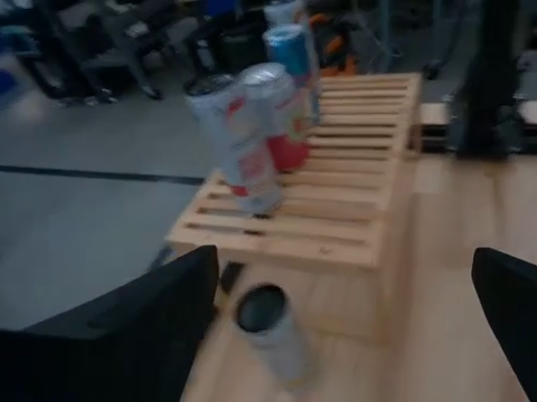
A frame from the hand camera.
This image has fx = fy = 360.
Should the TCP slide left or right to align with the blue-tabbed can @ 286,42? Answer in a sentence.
Aligning the TCP with the blue-tabbed can @ 286,42 requires a shift to the left.
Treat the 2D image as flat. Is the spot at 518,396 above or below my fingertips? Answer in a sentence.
The spot at 518,396 appears below the fingertips in the 2D image.
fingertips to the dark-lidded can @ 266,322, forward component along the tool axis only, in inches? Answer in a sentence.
Along the gripper's pointing direction, the dark-lidded can @ 266,322 lies ahead of the fingertips by 7.2 in.
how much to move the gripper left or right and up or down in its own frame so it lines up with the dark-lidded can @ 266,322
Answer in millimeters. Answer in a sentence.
The alignment correction needed for the dark-lidded can @ 266,322 in the gripper's own frame is 63 mm to the left and 163 mm down.
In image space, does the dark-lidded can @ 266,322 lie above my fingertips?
No.
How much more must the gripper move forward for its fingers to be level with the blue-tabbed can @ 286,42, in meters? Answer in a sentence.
The fingertips would draw even with the blue-tabbed can @ 286,42 after a forward move of 0.393 m.
